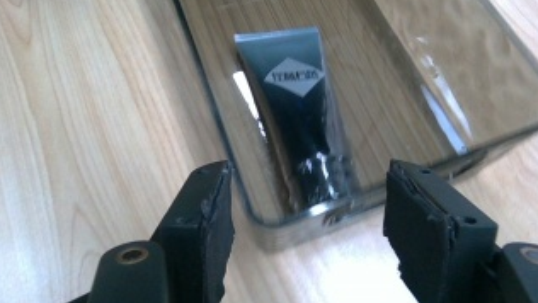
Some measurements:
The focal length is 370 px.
the silver diamond label width, estimated (millimeters): 28
the silver diamond label depth from viewpoint (millimeters): 233
